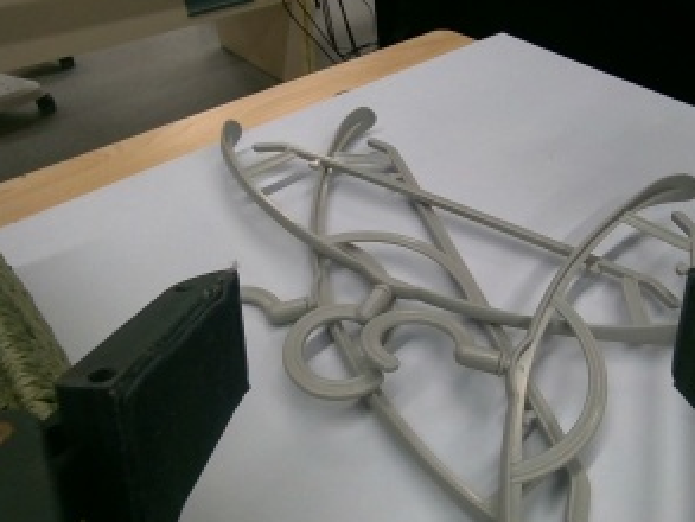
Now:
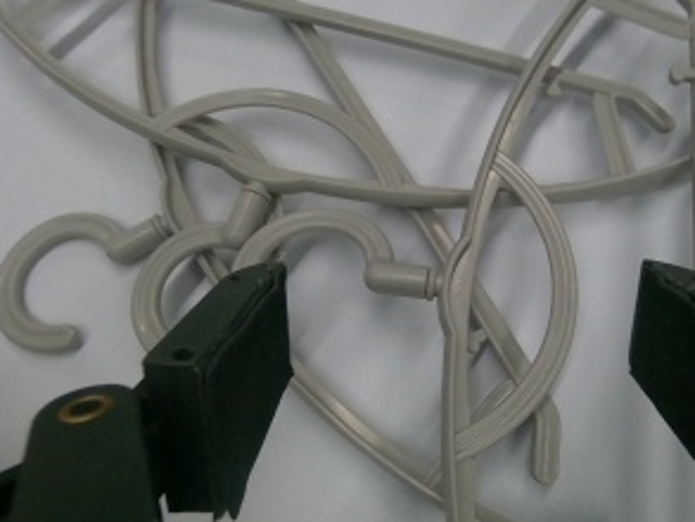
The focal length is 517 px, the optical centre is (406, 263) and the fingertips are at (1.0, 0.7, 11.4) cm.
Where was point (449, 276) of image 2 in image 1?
[516, 359]
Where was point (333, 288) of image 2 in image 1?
[422, 369]
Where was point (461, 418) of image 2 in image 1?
[516, 454]
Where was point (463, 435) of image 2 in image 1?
[517, 467]
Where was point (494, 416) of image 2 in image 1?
[540, 458]
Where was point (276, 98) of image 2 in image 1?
[402, 240]
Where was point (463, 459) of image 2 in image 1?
[516, 483]
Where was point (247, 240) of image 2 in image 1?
[372, 319]
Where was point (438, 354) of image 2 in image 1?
[501, 414]
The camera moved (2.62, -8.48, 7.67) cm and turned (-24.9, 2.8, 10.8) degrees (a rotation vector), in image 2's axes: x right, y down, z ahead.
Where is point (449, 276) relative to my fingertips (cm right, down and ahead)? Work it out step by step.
In image 1: (516, 359)
Lens distortion: small
With the camera's turn undone = (516, 359) rotated by (24.9, -2.8, -10.8) degrees = (486, 111)
Shift in y = 111 − 276 = -165 px
Pixels from centre = 111 − 263 = -152 px
Depth = (focal length × move down − pixels from centre × move ahead) ÷ shift = (517 × (-8.48) − (-152) × 7.67) ÷ (-165) = (-4384.16 − (-1165.84)) ÷ (-165) = -3218.32 ÷ (-165) = 19.5 cm
Right of the camera = (x − centre x) × depth ÷ focal length = (449 − 406) × 19.5 ÷ 517 = 1.6 cm
Down from the camera = (y − centre y) × depth ÷ focal length = (276 − 263) × 19.5 ÷ 517 = 0.5 cm
Offset = (right, down, depth) − fingertips = (1.6, 0.5, 19.5) − (1.0, 0.7, 11.4) = (0.6, -0.2, 8.1) cm
Would closing now pinch that exact spot? no
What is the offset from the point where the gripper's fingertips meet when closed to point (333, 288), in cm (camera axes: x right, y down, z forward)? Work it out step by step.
In image 1: (422, 369)
Lens distortion: small
With the camera's turn undone = (422, 369) rotated by (24.9, -2.8, -10.8) degrees = (395, 139)
Shift in y = 139 − 288 = -149 px
Pixels from centre = 139 − 263 = -124 px
Depth = (focal length × move down − pixels from centre × move ahead) ÷ shift = (517 × (-8.48) − (-124) × 7.67) ÷ (-149) = (-4384.16 − (-951.08)) ÷ (-149) = -3433.08 ÷ (-149) = 23.0 cm
Right of the camera = (x − centre x) × depth ÷ focal length = (333 − 406) × 23.0 ÷ 517 = -3.2 cm
Down from the camera = (y − centre y) × depth ÷ focal length = (288 − 263) × 23.0 ÷ 517 = 1.1 cm
Offset = (right, down, depth) − fingertips = (-3.2, 1.1, 23.0) − (1.0, 0.7, 11.4) = (-4.2, 0.4, 11.6) cm
Would closing now pinch that exact spot? no
